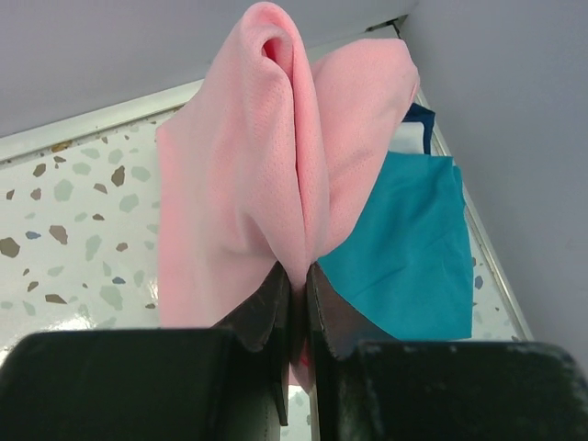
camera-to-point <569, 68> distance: 321 millimeters.
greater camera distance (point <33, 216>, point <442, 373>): Point <33, 216>.
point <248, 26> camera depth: 127 millimeters.
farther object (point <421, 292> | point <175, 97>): Point <175, 97>.
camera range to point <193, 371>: 32 millimeters.
